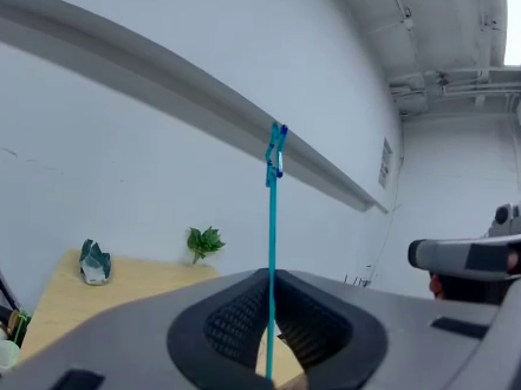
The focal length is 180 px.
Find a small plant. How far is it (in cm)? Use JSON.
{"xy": [207, 241], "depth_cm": 77.4}
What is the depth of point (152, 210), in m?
0.645
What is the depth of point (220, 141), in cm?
81.7
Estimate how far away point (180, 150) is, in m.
0.700
